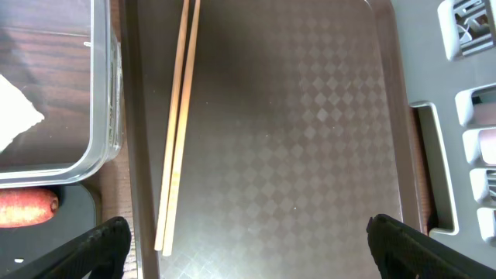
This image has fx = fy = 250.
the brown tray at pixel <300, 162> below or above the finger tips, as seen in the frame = above
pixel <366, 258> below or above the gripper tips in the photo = below
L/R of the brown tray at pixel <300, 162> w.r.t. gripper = right
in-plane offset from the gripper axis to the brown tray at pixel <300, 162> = right by 5.4 cm; down by 6.5 cm
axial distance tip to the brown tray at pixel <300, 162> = 15.6 cm
